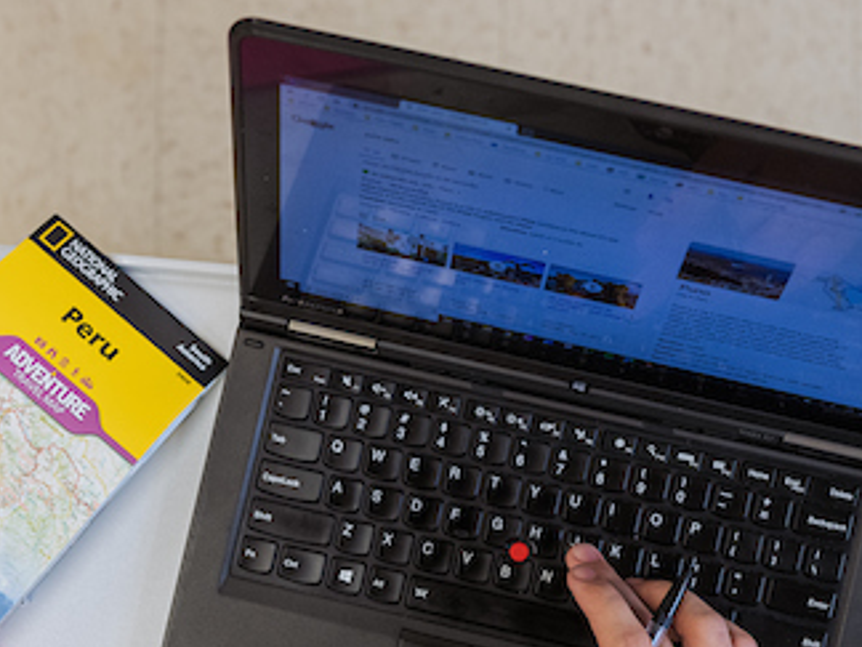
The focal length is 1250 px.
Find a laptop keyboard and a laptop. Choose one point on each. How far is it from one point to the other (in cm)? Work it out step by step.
Laptop keyboard: pixel (528, 507), depth ≈ 55.3 cm
Laptop: pixel (565, 419), depth ≈ 55.6 cm
Gap in the image plane ≈ 4.2 cm
Depth gap = 55.6 - 55.3 = 0.3 cm
Distance = √(gap in the image plane² + depth gap²) = √(4.2² + 0.3²) = 4.2 cm
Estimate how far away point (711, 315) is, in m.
0.513
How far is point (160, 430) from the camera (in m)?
0.570
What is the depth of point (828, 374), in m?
0.523
